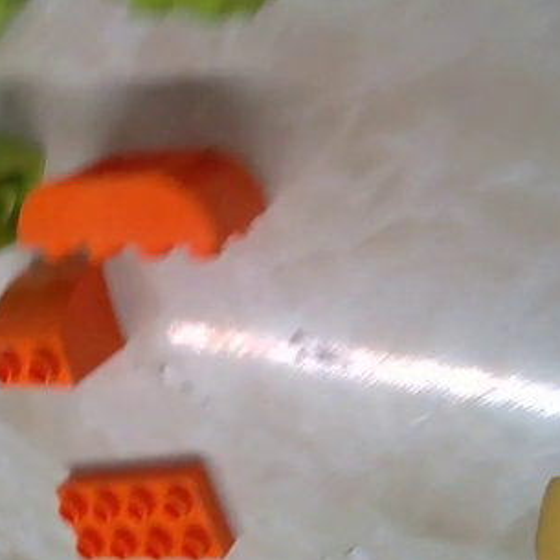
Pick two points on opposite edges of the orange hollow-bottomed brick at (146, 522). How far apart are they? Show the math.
Physical size ≈ 3.2 cm
Edge pixels: (142, 465), (149, 559)
Apparent size = √((149 - 142)² + (559 - 465)²) = 94 px
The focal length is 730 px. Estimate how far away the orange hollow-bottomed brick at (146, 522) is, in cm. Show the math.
Depth = focal length · physical size / apparent size = 730 · 3.2 / 94 = 24.9 cm
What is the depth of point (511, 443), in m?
0.192
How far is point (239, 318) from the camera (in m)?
0.218
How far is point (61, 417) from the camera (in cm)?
26.7
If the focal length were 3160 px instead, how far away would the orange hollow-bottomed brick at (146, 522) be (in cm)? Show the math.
Depth = focal length · physical size / apparent size = 3160 · 3.2 / 94 = 107.6 cm
